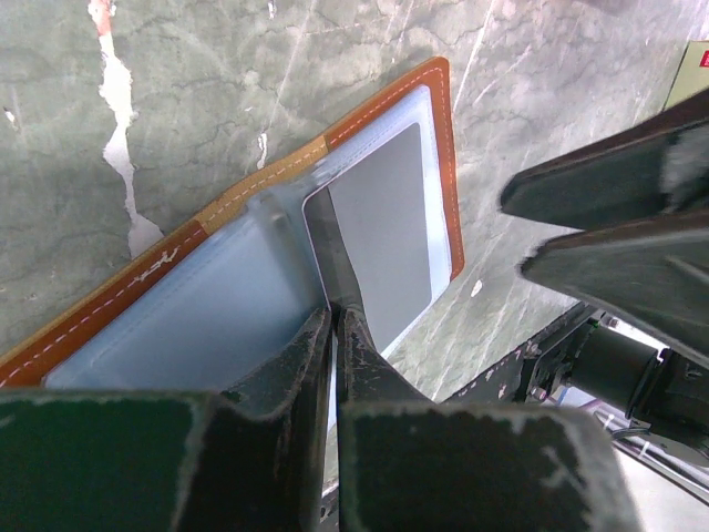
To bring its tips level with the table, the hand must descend 1.6 centimetres.
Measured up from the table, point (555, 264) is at 6.5 centimetres.
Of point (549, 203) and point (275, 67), point (275, 67) is lower.
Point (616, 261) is 7.8 centimetres above the table.
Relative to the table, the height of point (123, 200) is 0.0 centimetres.
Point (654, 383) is 7.8 centimetres above the table.
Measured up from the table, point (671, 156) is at 7.6 centimetres.
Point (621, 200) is 6.6 centimetres above the table.
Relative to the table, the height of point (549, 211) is 5.0 centimetres.
